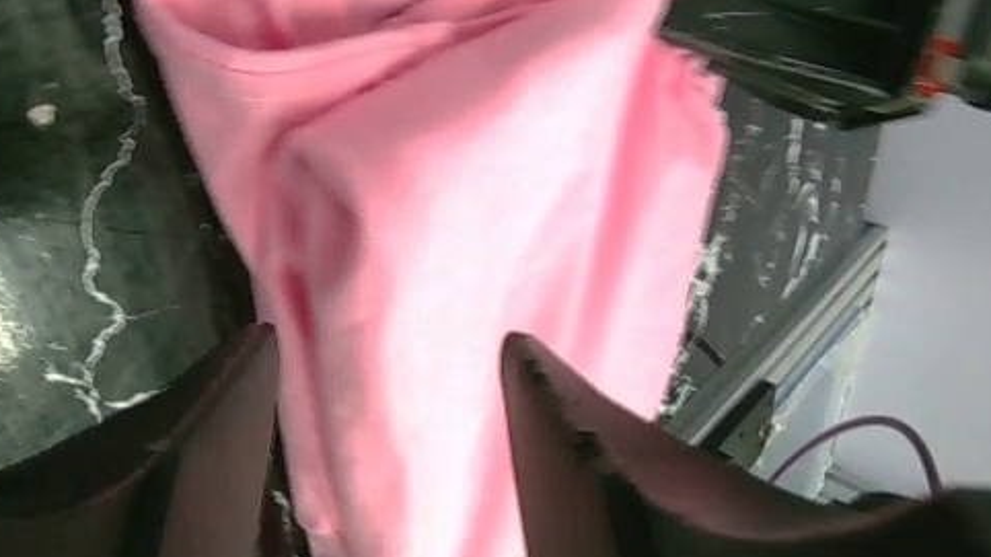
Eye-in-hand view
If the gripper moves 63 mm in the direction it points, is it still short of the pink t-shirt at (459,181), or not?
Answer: no
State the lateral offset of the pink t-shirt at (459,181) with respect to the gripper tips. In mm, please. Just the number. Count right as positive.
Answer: 15
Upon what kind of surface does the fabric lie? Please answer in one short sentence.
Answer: The fabric lies on a dark surface with white, vein-like markings.
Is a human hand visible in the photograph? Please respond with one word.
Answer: No
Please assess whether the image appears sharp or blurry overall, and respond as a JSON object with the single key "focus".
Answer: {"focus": "blurry"}
